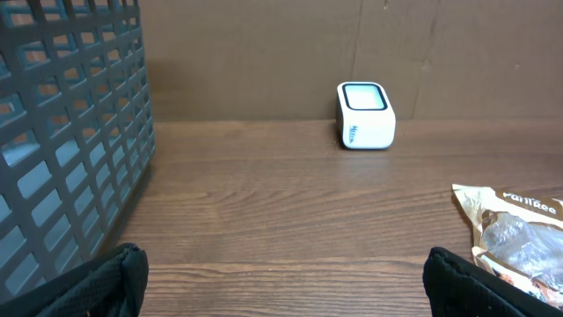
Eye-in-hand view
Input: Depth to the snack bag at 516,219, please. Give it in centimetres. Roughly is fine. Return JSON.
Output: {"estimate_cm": 29}
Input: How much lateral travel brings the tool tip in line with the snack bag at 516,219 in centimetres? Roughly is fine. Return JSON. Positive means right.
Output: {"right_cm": 24}
